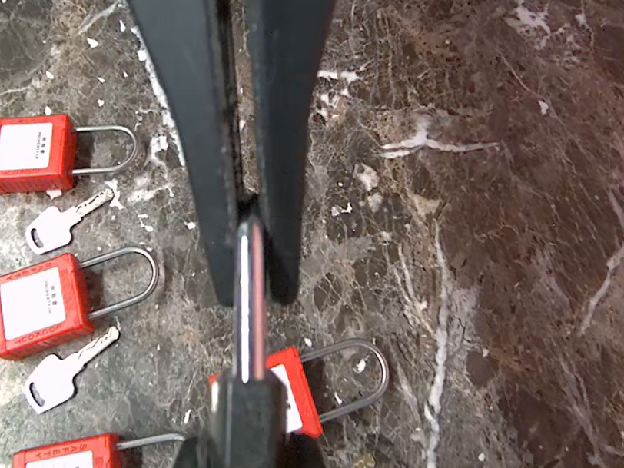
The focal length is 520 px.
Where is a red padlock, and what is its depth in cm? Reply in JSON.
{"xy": [39, 298], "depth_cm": 26.8}
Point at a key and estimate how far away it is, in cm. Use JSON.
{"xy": [49, 388], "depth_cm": 26.8}
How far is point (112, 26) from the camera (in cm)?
36.0
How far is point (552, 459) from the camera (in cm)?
25.1
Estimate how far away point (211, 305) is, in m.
0.284
